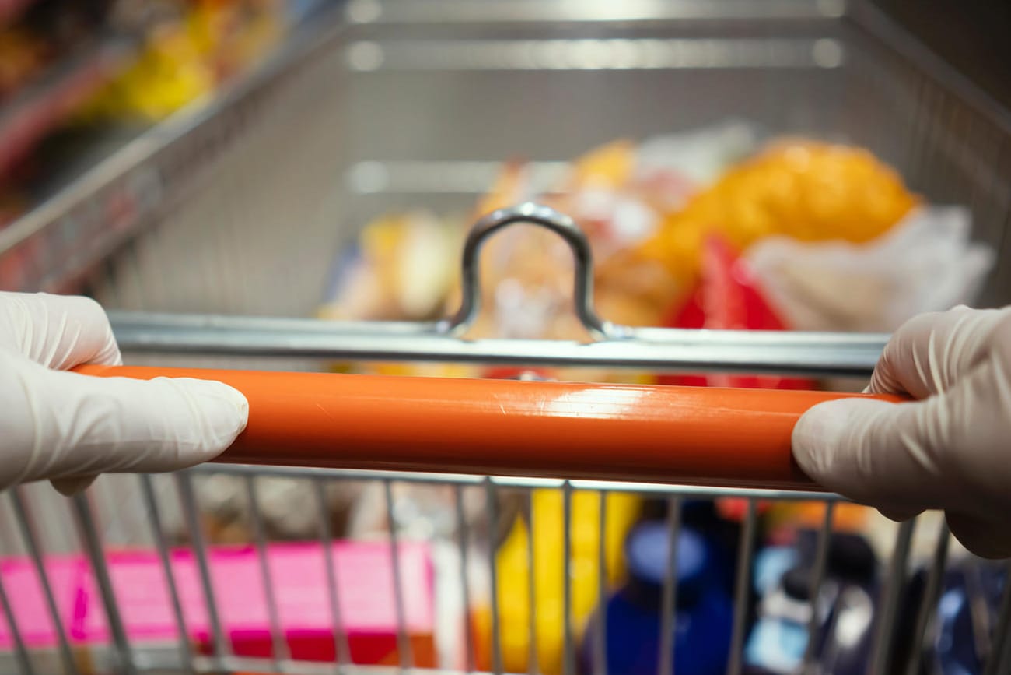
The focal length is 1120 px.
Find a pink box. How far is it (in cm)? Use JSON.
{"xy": [289, 599], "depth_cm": 55.5}
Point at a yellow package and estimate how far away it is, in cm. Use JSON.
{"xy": [785, 203], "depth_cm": 74.2}
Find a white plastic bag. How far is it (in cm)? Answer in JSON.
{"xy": [875, 273], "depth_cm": 67.0}
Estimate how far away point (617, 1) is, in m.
0.985
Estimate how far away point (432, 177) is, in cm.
102.8
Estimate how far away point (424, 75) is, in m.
1.004
